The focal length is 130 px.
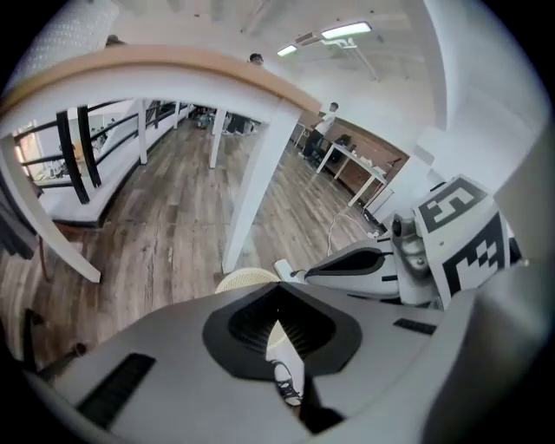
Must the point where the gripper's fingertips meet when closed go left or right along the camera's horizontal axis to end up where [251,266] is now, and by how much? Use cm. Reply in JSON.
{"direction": "left", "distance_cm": 15.4}

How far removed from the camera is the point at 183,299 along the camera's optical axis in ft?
1.505

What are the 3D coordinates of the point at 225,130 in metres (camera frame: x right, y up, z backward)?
(-1.080, 1.865, -2.347)

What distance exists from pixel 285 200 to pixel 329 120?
3.119 m

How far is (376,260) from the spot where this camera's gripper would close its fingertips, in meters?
0.104

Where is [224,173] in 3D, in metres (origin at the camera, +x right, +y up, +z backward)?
(-0.547, 0.471, -1.281)

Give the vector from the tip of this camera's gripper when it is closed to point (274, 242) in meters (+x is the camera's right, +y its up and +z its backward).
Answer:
(-0.020, -0.121, -0.821)

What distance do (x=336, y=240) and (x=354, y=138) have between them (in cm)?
290.7

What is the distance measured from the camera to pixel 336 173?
323.4 cm

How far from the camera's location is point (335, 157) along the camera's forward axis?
3.001m

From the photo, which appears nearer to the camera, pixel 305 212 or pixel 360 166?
pixel 305 212

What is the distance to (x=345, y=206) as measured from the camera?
2095 mm

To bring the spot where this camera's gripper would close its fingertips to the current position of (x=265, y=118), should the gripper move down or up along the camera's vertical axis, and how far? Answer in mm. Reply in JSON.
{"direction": "up", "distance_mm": 231}

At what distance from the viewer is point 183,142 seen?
143.9 centimetres

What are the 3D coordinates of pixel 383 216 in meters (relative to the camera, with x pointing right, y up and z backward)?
(2.050, 0.038, -2.065)

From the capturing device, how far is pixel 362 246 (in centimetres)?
13.9

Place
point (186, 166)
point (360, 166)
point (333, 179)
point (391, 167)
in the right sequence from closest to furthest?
point (186, 166) < point (391, 167) < point (360, 166) < point (333, 179)

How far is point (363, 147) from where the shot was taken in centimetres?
246.3

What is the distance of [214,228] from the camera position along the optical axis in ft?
2.613

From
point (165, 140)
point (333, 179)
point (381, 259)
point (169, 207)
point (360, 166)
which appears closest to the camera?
point (381, 259)

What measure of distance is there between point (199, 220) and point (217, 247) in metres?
0.234

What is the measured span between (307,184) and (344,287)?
2.083m

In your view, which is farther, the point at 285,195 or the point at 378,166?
the point at 378,166

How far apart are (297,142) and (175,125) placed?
3658mm

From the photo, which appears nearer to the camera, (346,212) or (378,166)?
(346,212)

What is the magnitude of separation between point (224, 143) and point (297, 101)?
2.225 metres

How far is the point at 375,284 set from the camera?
90 mm
